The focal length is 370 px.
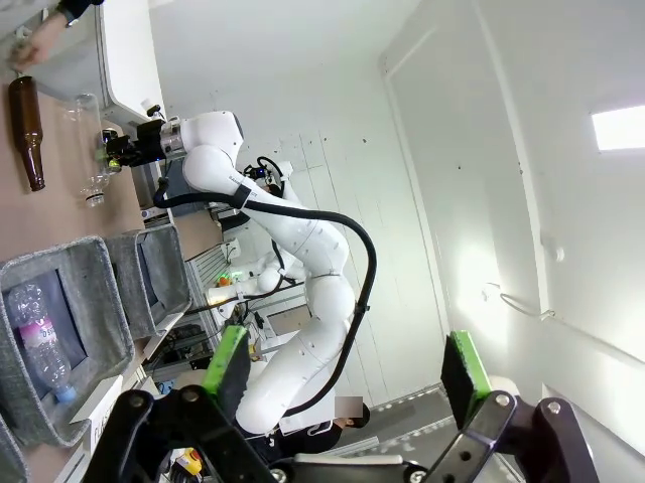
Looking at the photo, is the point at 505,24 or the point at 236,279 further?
the point at 236,279

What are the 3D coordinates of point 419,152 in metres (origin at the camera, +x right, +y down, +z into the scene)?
(0.887, -0.864, 3.189)

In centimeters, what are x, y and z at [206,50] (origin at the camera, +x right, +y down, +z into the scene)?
(-88.3, -148.9, 240.3)

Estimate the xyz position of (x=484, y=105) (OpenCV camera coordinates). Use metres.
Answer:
(1.034, -0.908, 2.064)

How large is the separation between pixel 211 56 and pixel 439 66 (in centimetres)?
175.2

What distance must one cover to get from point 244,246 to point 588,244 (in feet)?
9.097

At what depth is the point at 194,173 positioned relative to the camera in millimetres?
689

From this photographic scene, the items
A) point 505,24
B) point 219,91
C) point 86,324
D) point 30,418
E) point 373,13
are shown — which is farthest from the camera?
point 219,91

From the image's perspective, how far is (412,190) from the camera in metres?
3.572

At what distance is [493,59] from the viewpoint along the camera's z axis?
180.4 centimetres

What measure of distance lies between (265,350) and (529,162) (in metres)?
1.899

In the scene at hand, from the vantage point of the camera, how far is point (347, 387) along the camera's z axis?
3.814 metres

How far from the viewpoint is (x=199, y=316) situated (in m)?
1.917

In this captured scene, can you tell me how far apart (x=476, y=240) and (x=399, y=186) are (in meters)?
1.119

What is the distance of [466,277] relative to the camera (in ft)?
9.883

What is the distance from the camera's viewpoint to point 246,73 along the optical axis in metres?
2.975

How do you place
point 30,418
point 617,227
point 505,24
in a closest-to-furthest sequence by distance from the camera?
point 30,418
point 617,227
point 505,24

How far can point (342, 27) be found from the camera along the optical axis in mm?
2511

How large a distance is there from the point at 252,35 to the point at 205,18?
460 mm

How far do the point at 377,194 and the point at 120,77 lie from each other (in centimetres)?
286.1

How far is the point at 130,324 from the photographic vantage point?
0.671m

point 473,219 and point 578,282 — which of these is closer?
point 578,282
